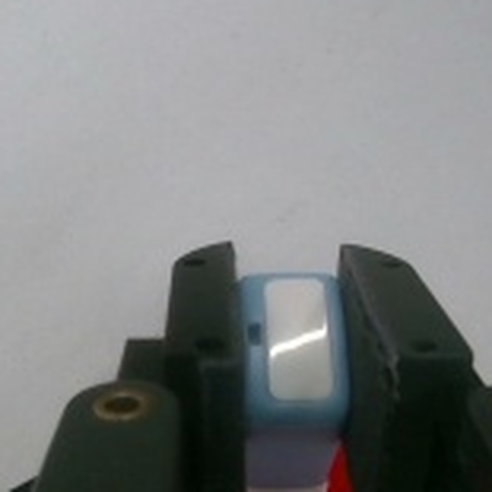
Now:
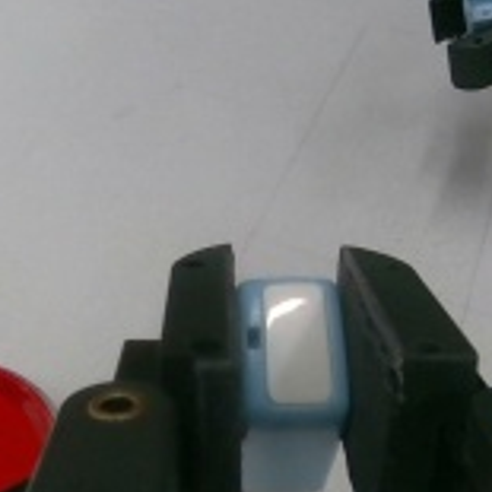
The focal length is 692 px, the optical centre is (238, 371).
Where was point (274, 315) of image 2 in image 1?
moved
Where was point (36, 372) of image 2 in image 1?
hidden
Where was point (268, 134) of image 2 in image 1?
out of view
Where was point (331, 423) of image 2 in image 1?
on the gripper
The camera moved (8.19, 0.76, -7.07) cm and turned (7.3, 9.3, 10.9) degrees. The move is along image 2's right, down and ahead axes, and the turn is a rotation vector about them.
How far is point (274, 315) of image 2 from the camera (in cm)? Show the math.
In image 1: it moved, so can't triangulate
Depth ~ 10.6 cm
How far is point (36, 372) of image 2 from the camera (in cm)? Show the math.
In image 1: hidden, so can't triangulate
Depth ~ 23.9 cm
